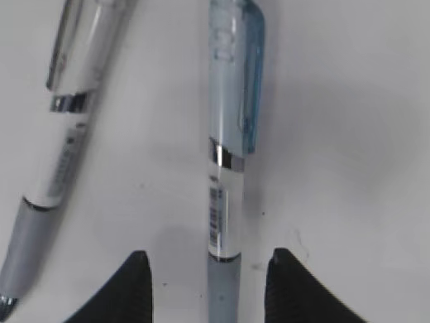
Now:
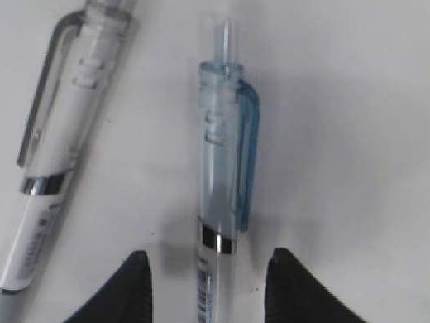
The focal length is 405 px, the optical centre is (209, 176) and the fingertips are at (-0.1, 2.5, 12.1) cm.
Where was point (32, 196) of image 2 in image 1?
[60, 114]
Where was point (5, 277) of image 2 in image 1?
[37, 194]
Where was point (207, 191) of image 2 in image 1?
[217, 109]
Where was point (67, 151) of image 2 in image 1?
[90, 70]
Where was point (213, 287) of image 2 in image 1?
[223, 204]
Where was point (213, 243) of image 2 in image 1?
[223, 160]
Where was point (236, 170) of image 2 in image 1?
[243, 89]
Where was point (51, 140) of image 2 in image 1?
[76, 59]
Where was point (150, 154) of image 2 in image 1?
[164, 77]
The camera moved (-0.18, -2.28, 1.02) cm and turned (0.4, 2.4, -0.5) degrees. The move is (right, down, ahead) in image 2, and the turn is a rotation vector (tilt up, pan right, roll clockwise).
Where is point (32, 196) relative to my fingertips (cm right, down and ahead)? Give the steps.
Same point in image 1: (60, 114)
Lens distortion: small
Corrected for the turn = (60, 114) rotated by (-0.4, -2.4, 0.5) degrees = (41, 114)
Shift in y = 114 − 196 = -82 px
Pixels from centre = 114 − 176 = -62 px
Depth = (focal length × move down − pixels from centre × move ahead) / shift = (405 × (-2.28) − (-62) × 1.02) / (-82) = (-923.4 − (-63.24)) / (-82) = -860.16 / (-82) = 10.5 cm
Right of the camera = (x − centre x) × depth / focal length = (32 − 209) × 10.5 / 405 = -4.6 cm
Down from the camera = (y − centre y) × depth / focal length = (196 − 176) × 10.5 / 405 = 0.5 cm
From the fingertips = (right, down, depth) − fingertips = (-4.6, 0.5, 10.5) − (-0.1, 2.5, 12.1) = (-4.5, -2.0, -1.6) cm
Would the fingertips close on that exact spot? no
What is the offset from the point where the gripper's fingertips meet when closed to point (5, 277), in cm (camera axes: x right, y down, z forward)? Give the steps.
Same point in image 1: (37, 194)
Lens distortion: small
Corrected for the turn = (37, 194) rotated by (-0.4, -2.4, 0.5) degrees = (16, 196)
Shift in y = 196 − 277 = -81 px
Pixels from centre = 196 − 176 = 20 px
Depth = (focal length × move down − pixels from centre × move ahead) / shift = (405 × (-2.28) − 20 × 1.02) / (-81) = (-923.4 − 20.4) / (-81) = -943.8 / (-81) = 11.7 cm
Right of the camera = (x − centre x) × depth / focal length = (5 − 209) × 11.7 / 405 = -5.9 cm
Down from the camera = (y − centre y) × depth / focal length = (277 − 176) × 11.7 / 405 = 2.9 cm
From the fingertips = (right, down, depth) − fingertips = (-5.9, 2.9, 11.7) − (-0.1, 2.5, 12.1) = (-5.8, 0.4, -0.4) cm
Would the fingertips close on that exact spot? no
